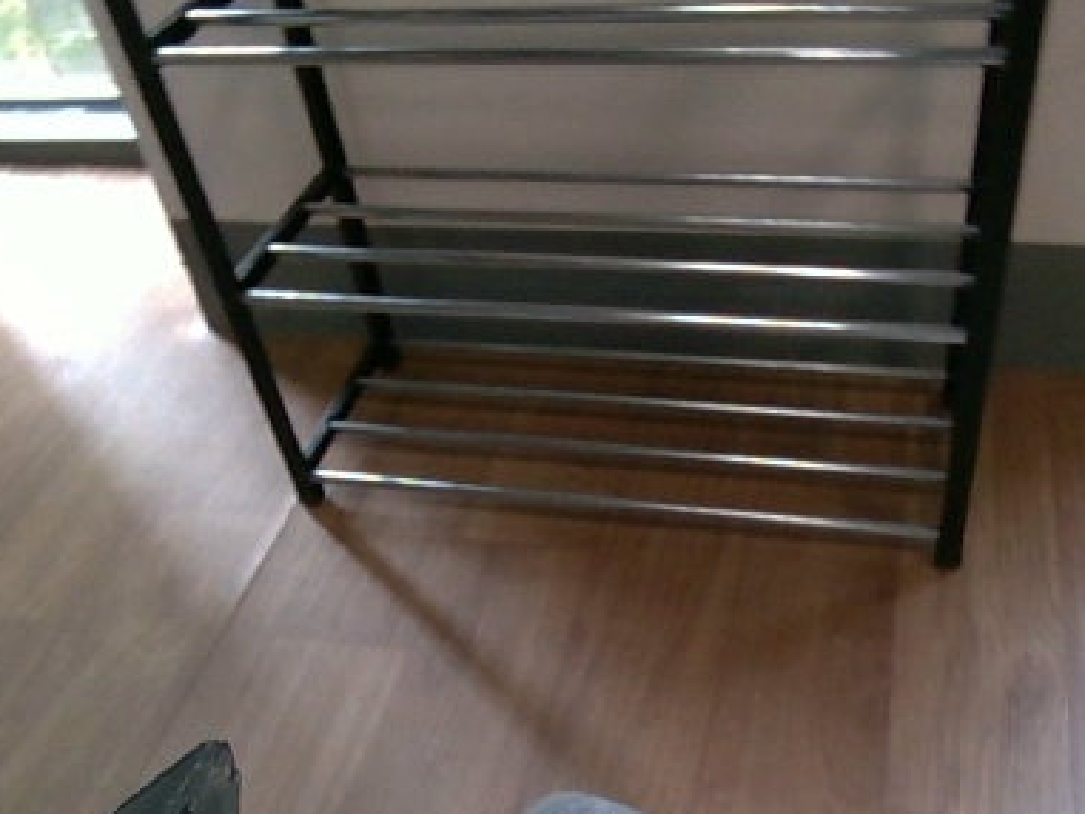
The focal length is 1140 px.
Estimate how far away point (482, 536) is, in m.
0.823
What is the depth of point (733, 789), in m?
0.659
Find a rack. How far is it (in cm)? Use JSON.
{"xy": [830, 394], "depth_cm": 92.7}
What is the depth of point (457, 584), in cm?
79.1
